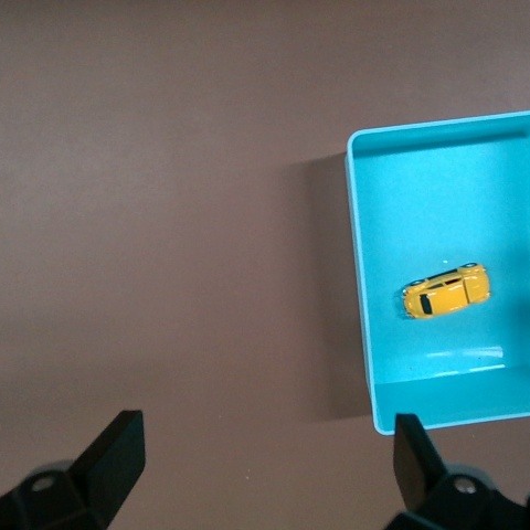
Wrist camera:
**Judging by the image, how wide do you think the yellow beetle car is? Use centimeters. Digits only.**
4.8

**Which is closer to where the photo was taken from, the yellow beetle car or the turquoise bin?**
turquoise bin

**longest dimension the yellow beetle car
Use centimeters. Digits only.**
10.6

